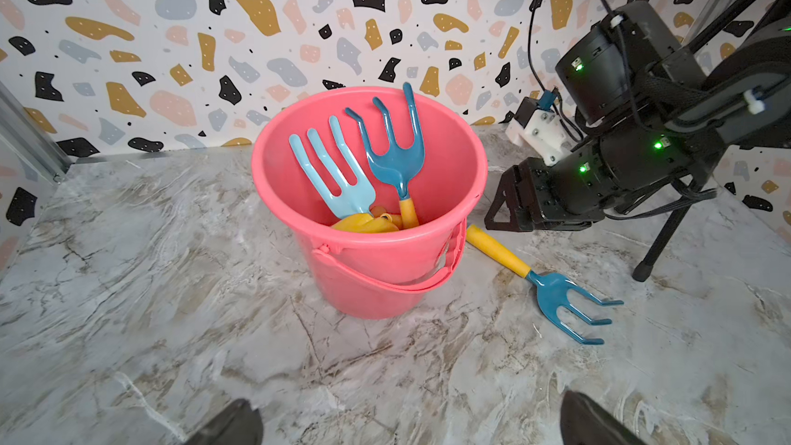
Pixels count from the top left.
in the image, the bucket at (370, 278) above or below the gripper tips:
above
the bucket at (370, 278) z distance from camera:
24.8cm
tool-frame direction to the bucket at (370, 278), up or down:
down
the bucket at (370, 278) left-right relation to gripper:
left
